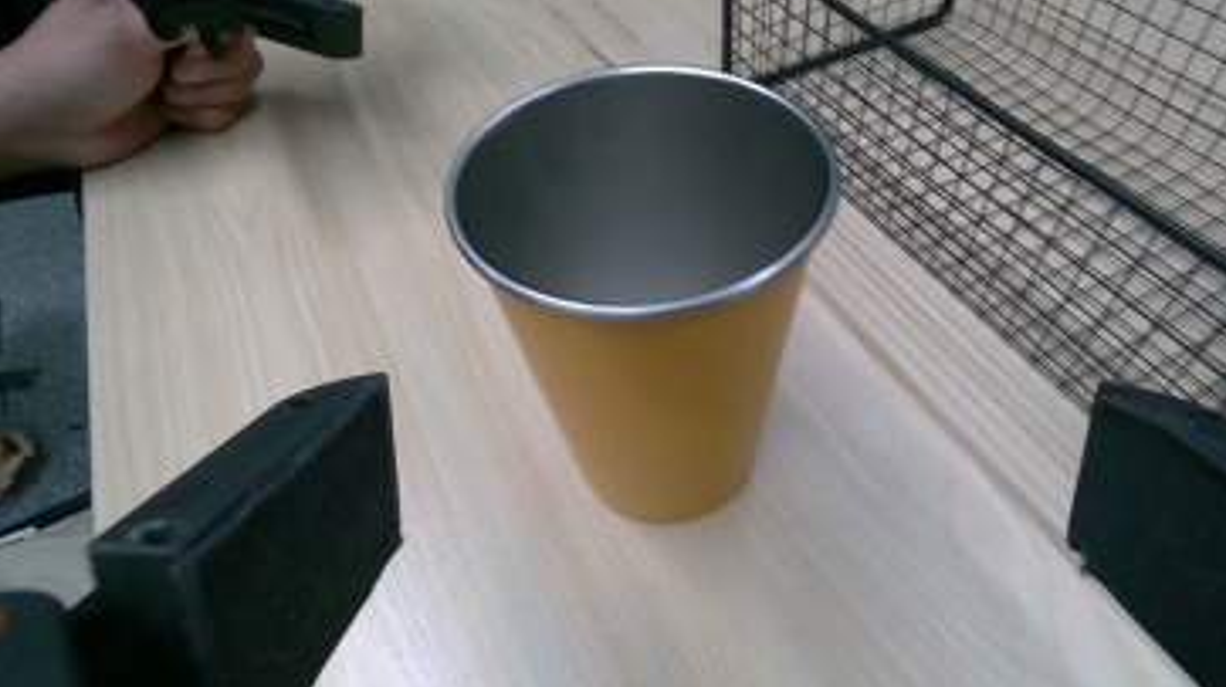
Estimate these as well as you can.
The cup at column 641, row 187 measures 76mm across.
